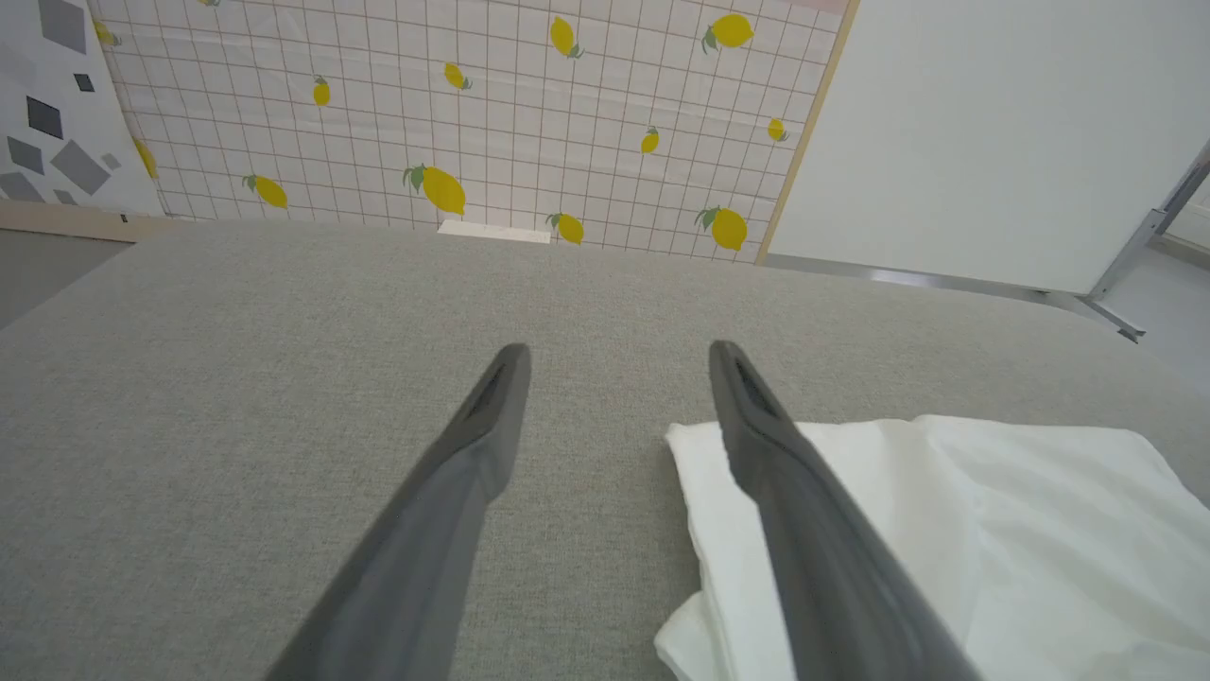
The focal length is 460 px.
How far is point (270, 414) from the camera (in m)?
0.24
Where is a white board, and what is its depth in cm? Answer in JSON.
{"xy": [1002, 132], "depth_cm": 106.3}
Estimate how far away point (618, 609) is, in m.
0.19
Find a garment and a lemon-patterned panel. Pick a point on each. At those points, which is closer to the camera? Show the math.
Garment: pixel (993, 529), depth ~ 24.2 cm
Lemon-patterned panel: pixel (473, 114), depth ~ 84.5 cm
Compare the depths: 24.2 < 84.5
Closer: garment
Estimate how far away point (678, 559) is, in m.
0.21
